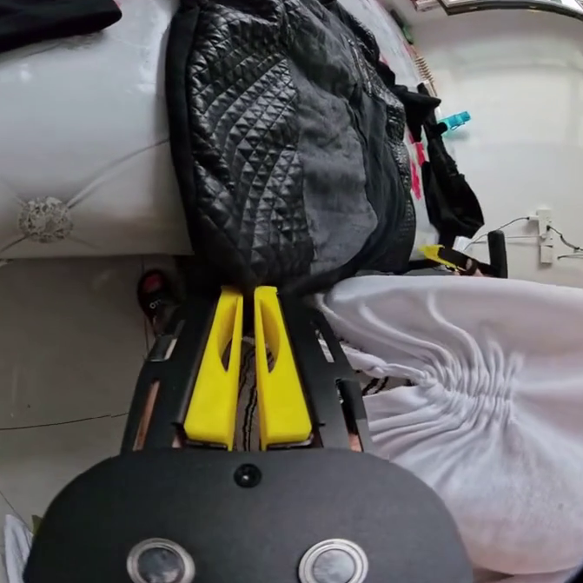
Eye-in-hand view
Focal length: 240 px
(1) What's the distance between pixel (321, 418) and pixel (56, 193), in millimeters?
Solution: The distance is about 162 mm.
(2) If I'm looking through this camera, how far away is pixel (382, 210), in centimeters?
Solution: The camera is 30.8 cm from pixel (382, 210).
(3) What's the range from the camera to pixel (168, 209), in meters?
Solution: Maybe 0.137 m.
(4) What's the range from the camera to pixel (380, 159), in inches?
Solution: The depth is 11.9 in.
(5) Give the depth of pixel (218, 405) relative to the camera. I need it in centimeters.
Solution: It's roughly 6.6 cm from the lens.
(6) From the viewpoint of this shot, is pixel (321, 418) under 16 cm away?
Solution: yes
